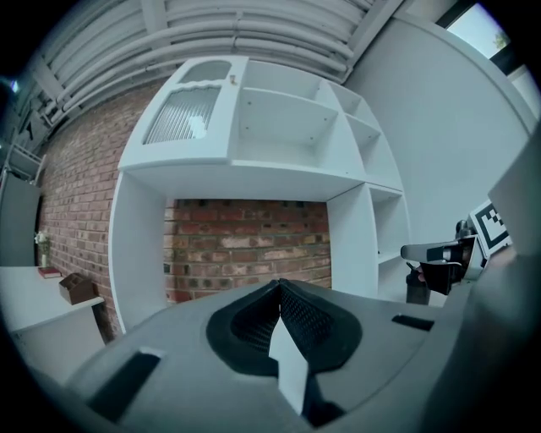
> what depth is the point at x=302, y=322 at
I'd say 7.3 centimeters.
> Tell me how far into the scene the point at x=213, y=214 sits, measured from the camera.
Around 51.3 centimeters.
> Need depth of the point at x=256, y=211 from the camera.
Around 55.5 centimeters.
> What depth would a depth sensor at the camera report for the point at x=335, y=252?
That's 49.4 centimeters.
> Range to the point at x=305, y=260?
I'd estimate 56.6 centimeters.
